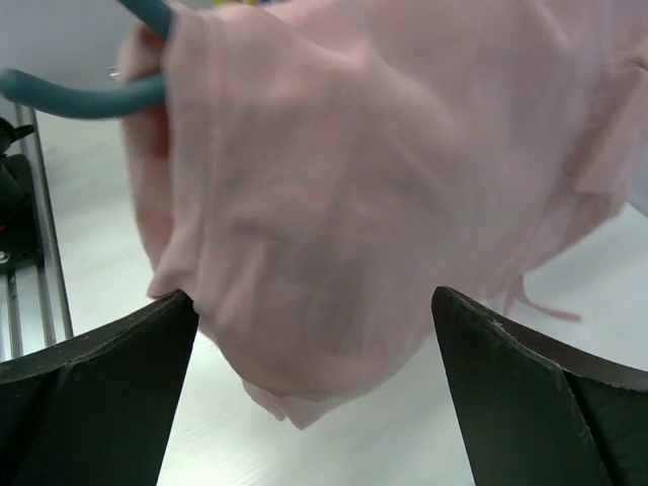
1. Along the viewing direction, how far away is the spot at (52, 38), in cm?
62.9 cm.
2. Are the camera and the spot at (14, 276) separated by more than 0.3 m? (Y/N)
Y
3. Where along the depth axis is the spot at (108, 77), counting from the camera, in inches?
Approximately 27.7 in.
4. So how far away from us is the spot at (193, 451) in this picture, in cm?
Somewhere near 34.1 cm.
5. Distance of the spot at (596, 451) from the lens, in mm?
61 mm from the camera.
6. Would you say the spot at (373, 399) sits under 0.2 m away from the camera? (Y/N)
N
